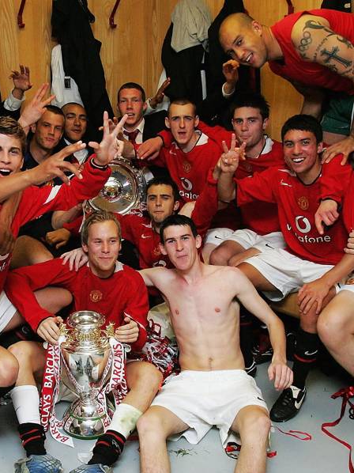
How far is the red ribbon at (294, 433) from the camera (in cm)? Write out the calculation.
Edge pixels: (272, 427), (311, 438)
Actual size ≈ 18.9 cm
Size in the image = √((311 - 272)² + (438 - 427)²) = 41 px
Focal length ≈ 610 px
Distance = focal length · actual size / size in the image = 610 · 18.9 / 41 = 281.2 cm
